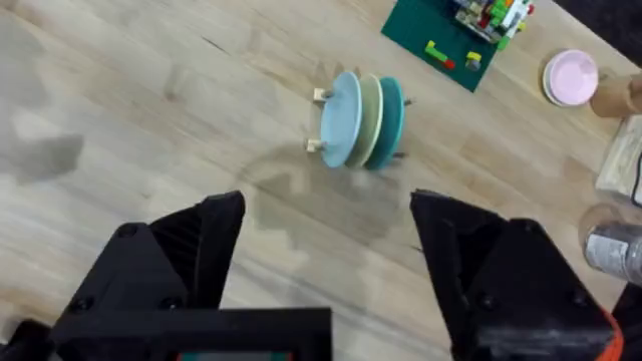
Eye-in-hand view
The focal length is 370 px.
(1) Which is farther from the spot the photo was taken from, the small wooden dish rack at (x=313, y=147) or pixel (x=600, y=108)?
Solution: Pixel (x=600, y=108)
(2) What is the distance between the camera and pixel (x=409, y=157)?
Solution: Roughly 52 cm
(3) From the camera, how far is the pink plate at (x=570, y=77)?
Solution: Roughly 54 cm
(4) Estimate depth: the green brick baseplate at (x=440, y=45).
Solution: Roughly 51 cm
